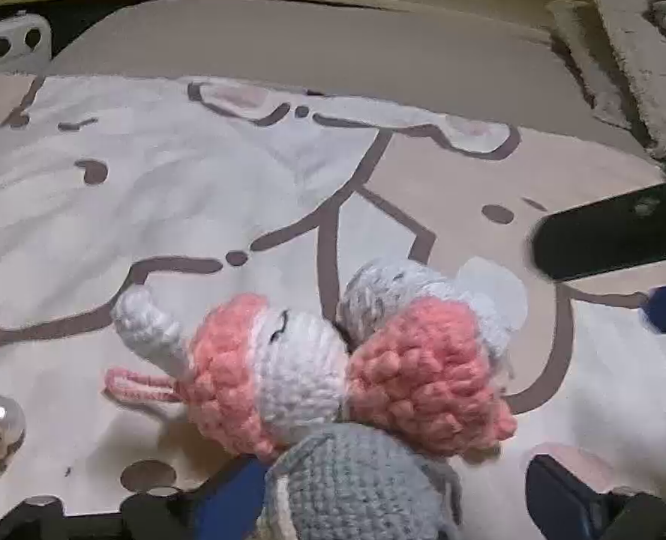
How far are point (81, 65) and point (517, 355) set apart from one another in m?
0.55

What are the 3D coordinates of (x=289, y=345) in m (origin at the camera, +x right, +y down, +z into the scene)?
(-0.014, 0.023, 0.170)

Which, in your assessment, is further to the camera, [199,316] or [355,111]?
[355,111]

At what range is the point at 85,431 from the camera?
19.2 centimetres

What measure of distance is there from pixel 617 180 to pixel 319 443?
43.6 centimetres

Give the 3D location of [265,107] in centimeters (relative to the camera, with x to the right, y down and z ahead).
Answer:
(-6.0, -13.9, 46.3)

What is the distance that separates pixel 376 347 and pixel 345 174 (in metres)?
0.24

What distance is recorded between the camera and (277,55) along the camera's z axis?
2.110 ft

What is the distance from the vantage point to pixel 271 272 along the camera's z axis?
0.29m

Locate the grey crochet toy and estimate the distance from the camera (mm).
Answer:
(356, 511), 145 mm

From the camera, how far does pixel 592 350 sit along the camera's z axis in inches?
11.03

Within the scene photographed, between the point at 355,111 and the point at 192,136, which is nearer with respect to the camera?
the point at 192,136

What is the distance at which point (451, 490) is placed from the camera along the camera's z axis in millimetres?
163

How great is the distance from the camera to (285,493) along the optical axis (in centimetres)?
15.1

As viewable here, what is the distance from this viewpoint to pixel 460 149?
463mm

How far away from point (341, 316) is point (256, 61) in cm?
44.7

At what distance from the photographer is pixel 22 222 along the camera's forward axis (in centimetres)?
28.6

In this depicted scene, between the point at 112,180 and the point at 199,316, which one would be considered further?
the point at 112,180
